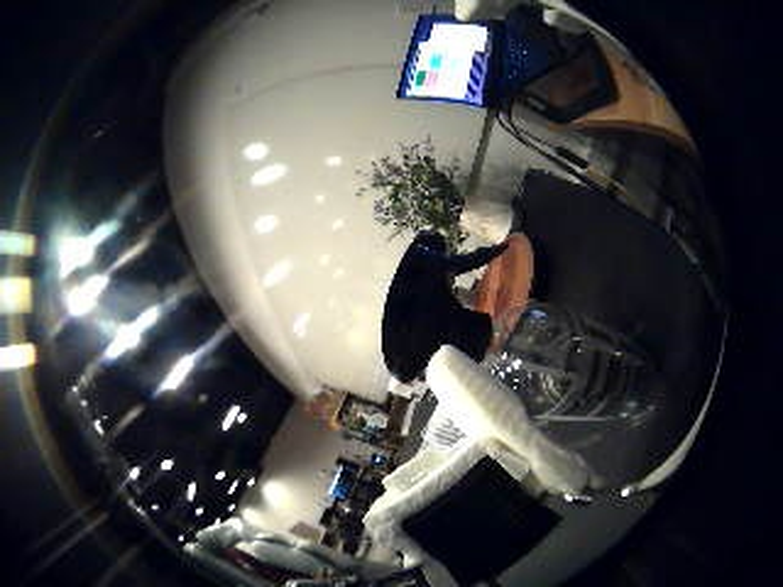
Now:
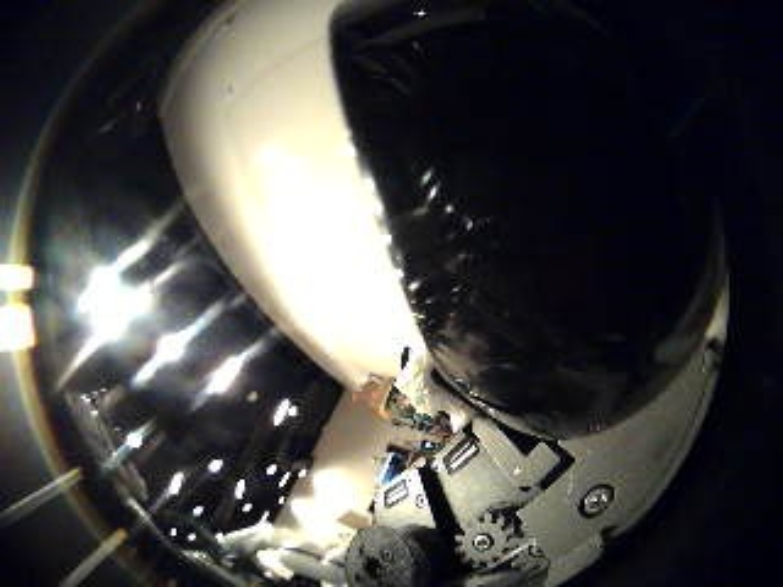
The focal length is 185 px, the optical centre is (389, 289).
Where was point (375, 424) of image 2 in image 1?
[325, 437]
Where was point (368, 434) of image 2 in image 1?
[317, 447]
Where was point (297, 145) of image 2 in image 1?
[290, 164]
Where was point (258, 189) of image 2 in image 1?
[242, 193]
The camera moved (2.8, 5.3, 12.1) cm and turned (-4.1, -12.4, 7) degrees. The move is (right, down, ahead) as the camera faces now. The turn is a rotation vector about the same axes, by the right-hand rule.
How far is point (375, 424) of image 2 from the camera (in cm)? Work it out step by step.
In image 1: (325, 437)
Lens distortion: too large to triangulate
Depth by eye ≈ 488.9 cm
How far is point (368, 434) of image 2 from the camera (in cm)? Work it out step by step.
In image 1: (317, 447)
Lens distortion: too large to triangulate
Depth by eye ≈ 470.0 cm
